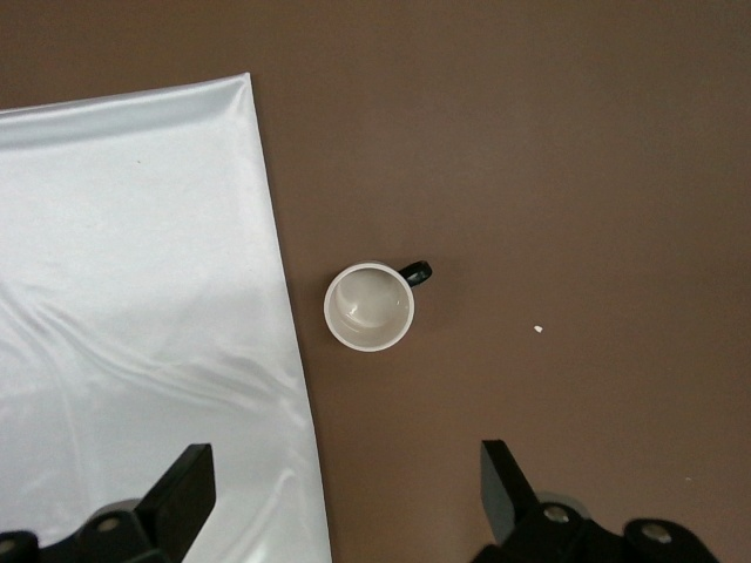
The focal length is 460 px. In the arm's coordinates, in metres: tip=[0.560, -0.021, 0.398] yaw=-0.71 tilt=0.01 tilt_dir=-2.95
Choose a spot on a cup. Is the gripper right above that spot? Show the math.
Cup: pixel (369, 304)
Where the gripper would land: (369, 290)
Gap right in the picture ≈ -0.001 m
Gap up in the picture ≈ -0.018 m
Picture right, in the arm's axes = (cos(yaw), sin(yaw)) = (cos(-0.71), sin(-0.71)) = (0.758, -0.652)
Picture up, in the arm's axes = (-sin(yaw), cos(yaw)) = (0.652, 0.758)
Move = gap right × picture right + gap up × picture up = -0.001 × (0.758, -0.652) + (-0.018) × (0.652, 0.758) = (-0.012, -0.013) m
Goal = tip + move = (0.560, -0.021) + (-0.012, -0.013) = (0.548, -0.034) m
Length of the move = √((-0.012)² + (-0.013)²) = 0.018 m
Lined up (within 0.02 m)? 0.018 < 0.02, so yes
